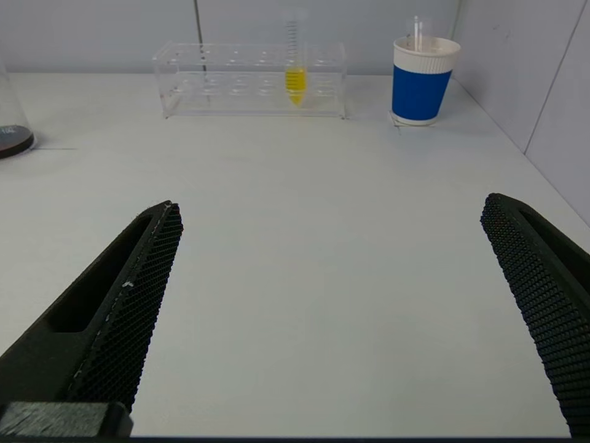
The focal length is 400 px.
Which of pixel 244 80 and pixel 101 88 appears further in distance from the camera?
pixel 101 88

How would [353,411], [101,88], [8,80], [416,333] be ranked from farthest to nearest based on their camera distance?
1. [101,88]
2. [8,80]
3. [416,333]
4. [353,411]

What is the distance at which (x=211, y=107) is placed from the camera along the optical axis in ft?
1.739

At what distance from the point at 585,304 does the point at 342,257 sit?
0.236 m

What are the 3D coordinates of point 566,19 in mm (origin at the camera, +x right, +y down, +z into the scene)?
(259, -192, 376)

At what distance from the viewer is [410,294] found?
0.283 metres

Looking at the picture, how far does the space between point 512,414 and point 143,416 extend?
0.658ft

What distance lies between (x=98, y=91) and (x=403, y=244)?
51.4 centimetres

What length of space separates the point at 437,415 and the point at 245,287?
5.81 inches

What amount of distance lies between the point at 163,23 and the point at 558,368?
2.272ft

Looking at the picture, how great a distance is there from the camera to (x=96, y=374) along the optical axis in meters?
0.073

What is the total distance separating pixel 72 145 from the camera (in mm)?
463

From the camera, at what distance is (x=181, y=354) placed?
0.245 metres

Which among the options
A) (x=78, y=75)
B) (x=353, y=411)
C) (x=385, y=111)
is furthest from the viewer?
(x=78, y=75)

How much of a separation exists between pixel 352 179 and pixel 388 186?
3.6 cm

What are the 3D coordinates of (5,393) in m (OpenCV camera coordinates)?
(-0.047, 0.028, 0.065)

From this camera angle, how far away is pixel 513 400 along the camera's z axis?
0.220 metres

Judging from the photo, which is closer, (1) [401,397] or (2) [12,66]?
(1) [401,397]

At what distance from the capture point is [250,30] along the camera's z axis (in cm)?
63.3

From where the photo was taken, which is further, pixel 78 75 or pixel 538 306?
pixel 78 75

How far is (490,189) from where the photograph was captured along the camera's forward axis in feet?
1.285

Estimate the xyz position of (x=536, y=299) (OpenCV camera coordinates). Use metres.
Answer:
(0.058, 0.019, 0.094)

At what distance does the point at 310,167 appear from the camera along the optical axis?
0.422 m
